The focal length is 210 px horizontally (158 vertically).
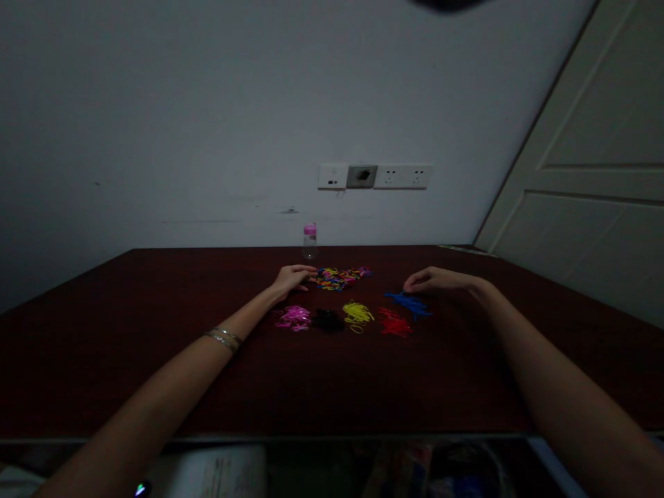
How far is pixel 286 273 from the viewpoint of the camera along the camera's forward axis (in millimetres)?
438

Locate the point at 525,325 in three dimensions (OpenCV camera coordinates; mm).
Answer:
(258, 137, 341)

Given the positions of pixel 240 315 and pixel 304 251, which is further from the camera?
pixel 304 251

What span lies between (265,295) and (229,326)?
0.087 metres

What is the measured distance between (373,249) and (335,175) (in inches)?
14.13

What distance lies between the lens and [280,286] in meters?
0.399

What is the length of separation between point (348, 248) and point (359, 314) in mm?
407

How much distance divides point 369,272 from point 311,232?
207 mm

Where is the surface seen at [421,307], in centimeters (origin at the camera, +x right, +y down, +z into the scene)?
(16.9, 15.0, 45.3)

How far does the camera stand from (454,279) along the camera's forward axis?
42.1cm

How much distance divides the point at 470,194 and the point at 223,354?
2.792 ft

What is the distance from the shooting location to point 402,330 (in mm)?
393

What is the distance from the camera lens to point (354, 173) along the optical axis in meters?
0.641

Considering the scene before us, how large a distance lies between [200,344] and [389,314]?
326mm

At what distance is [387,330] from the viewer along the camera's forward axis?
15.32 inches

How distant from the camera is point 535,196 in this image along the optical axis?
685 millimetres

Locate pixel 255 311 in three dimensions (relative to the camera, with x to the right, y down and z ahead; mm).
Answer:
(-128, 137, 341)

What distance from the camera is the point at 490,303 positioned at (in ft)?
1.213

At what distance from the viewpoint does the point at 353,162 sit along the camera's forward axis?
2.064 feet
